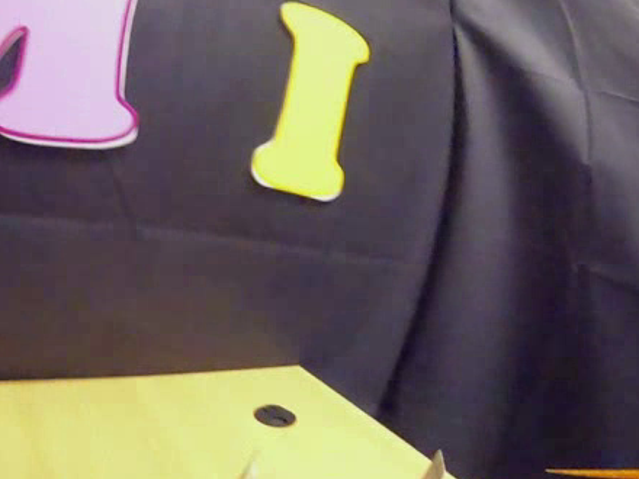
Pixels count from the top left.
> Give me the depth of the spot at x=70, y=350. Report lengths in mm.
444 millimetres
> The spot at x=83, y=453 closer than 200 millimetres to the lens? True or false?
false
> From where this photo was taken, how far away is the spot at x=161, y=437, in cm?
43.2 centimetres
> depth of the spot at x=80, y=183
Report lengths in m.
0.407 metres
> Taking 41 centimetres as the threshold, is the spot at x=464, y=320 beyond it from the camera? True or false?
true
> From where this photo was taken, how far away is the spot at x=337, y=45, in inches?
23.1 inches
